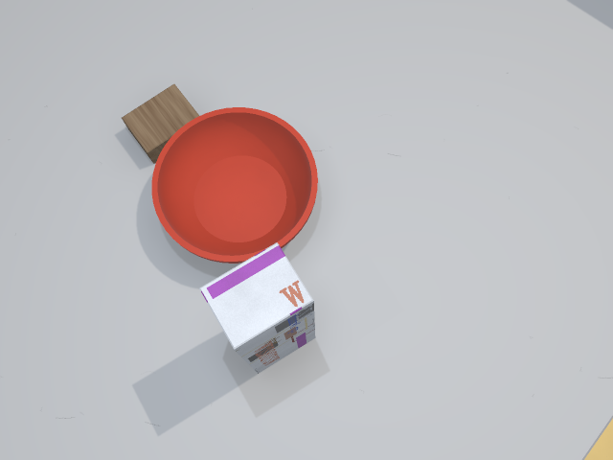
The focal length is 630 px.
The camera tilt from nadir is 18°.
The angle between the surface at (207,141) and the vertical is 35°.
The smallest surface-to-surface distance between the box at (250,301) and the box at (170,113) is 168 mm.
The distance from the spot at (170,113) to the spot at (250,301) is 251 mm.
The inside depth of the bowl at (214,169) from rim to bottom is 38 mm.
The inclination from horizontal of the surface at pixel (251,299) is 0°.
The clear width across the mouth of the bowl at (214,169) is 127 mm.
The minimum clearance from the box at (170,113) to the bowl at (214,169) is 14 mm.
